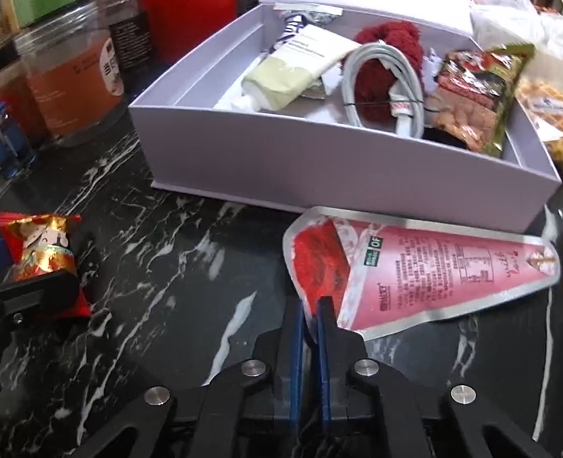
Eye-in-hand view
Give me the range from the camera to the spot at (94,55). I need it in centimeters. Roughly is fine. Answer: ~18 cm
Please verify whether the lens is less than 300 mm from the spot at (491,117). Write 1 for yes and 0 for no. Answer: 1
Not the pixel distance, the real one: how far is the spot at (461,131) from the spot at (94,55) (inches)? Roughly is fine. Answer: ~10 in
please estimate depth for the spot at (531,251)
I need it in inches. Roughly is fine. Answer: ~5 in
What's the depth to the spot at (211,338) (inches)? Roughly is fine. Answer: ~5 in
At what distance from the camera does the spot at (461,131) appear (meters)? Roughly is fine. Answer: ~0.16 m
